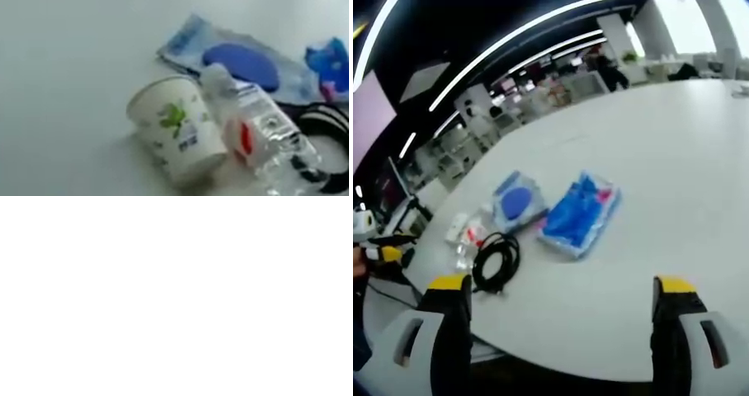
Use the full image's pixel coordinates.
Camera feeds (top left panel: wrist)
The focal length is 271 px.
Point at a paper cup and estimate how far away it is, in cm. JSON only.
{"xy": [176, 129], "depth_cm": 21.4}
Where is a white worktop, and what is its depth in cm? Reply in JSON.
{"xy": [34, 56], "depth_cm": 31.5}
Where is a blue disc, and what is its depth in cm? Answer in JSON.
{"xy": [236, 59], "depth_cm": 37.5}
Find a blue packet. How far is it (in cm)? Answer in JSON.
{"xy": [335, 73], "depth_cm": 40.2}
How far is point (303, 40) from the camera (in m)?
0.49
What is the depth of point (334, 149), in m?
0.30
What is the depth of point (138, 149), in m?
0.26
